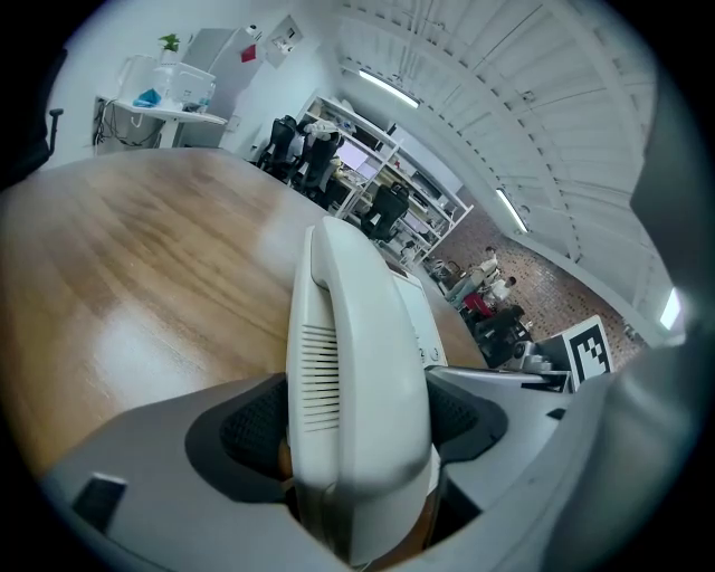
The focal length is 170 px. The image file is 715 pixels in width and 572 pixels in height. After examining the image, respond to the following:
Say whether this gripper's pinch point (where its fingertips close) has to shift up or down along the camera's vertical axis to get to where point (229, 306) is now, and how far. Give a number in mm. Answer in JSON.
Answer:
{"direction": "up", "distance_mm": 35}

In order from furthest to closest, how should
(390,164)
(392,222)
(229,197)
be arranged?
1. (390,164)
2. (392,222)
3. (229,197)

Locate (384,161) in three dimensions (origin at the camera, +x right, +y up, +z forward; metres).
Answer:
(0.536, 2.293, 2.713)

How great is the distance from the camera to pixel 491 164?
241.7cm

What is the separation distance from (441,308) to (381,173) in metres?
3.214

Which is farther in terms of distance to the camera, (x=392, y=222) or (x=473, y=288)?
(x=473, y=288)

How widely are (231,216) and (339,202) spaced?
10.005 feet

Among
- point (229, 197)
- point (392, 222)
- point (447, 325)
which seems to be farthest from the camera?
point (392, 222)

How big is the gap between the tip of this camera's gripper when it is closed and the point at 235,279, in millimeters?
135

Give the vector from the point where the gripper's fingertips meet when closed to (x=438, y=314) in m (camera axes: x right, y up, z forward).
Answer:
(0.222, -0.031, 0.330)

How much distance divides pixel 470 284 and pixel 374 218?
95.64 inches

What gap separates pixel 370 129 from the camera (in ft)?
8.424

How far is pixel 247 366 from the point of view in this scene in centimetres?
9.7

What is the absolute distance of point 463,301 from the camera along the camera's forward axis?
3165 mm

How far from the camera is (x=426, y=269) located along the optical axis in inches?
207.06

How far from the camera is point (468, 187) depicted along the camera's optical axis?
3.184 metres

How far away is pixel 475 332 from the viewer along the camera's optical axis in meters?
2.188

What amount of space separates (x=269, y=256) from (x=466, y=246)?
583.0 centimetres

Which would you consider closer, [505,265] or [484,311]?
[484,311]

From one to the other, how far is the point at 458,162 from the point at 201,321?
4.495m

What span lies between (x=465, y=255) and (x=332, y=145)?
184.53 inches

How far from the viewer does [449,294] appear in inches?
135.80

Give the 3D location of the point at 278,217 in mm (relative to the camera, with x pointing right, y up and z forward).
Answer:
(-132, 115, 263)

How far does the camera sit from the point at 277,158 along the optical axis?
82.38 inches

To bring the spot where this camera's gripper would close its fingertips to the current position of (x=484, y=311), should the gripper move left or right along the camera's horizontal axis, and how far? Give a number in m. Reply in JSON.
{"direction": "right", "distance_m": 2.047}

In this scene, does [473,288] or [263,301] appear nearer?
[263,301]

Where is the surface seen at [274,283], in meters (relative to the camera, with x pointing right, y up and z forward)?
(-0.085, 0.001, 0.165)
